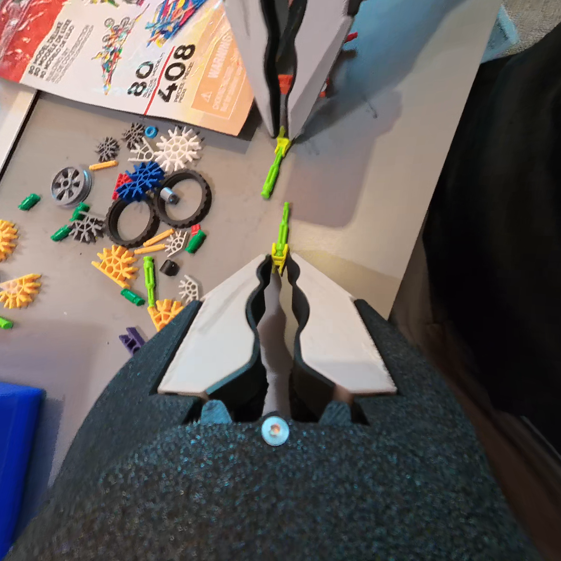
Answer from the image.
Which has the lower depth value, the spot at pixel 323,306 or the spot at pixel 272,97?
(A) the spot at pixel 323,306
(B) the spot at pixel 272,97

(A) the spot at pixel 323,306

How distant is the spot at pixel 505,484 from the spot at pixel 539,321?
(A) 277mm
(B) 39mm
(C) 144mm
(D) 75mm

(C) 144mm

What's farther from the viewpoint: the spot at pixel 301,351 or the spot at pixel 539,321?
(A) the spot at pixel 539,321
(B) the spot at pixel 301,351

(A) the spot at pixel 539,321

